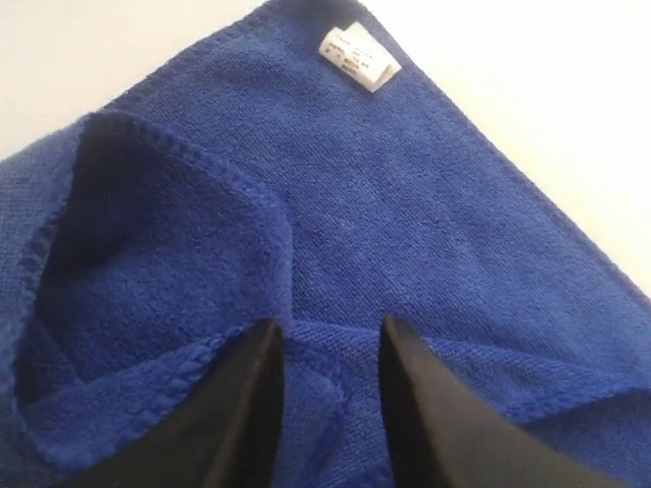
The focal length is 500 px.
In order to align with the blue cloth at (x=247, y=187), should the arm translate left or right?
left
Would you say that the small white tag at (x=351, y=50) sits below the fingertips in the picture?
no
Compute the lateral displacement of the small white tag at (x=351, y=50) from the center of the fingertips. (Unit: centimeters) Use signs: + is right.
0.9
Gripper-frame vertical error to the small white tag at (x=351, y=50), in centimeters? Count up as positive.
6.6
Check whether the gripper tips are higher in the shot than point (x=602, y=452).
yes
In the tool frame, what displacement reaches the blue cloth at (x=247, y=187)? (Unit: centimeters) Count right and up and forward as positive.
(-2.5, 2.8, 4.7)
